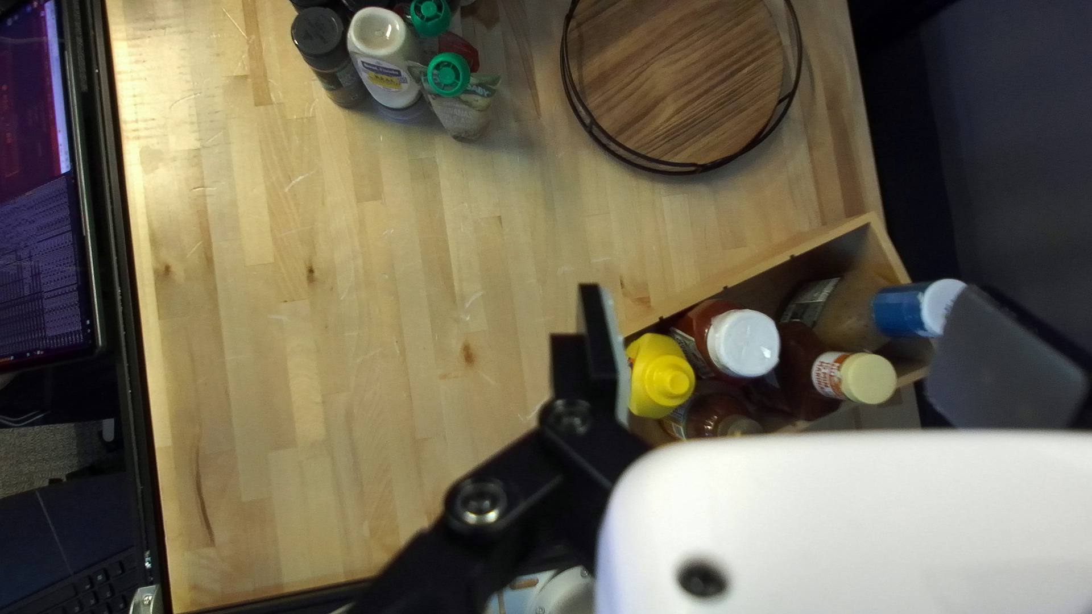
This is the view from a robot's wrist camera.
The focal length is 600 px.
Listing them right to left as the camera sees them, which should I name first, the printed label at pixel <828, 363> or the green cap at pixel <449, 69>? Return JSON.
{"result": "the printed label"}
If the green cap at pixel <449, 69> and the printed label at pixel <828, 363> traded places, would the printed label at pixel <828, 363> then be on the left or right of the green cap at pixel <449, 69> in the photo? Return JSON.
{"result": "left"}
